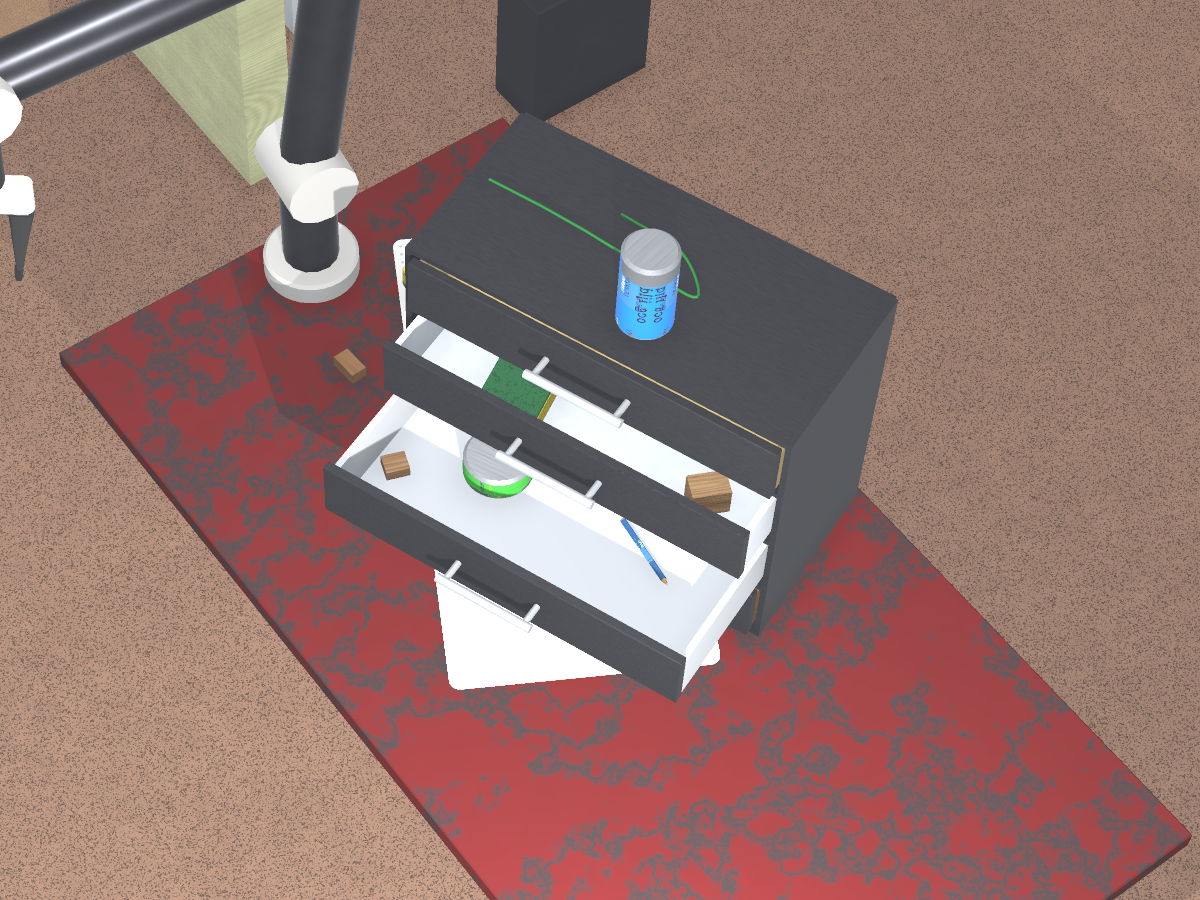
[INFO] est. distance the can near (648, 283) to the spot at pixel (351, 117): 213 cm
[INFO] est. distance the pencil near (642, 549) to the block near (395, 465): 31 cm
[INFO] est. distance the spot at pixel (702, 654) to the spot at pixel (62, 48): 98 cm
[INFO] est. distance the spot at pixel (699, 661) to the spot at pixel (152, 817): 133 cm
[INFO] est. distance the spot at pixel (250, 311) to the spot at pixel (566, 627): 70 cm
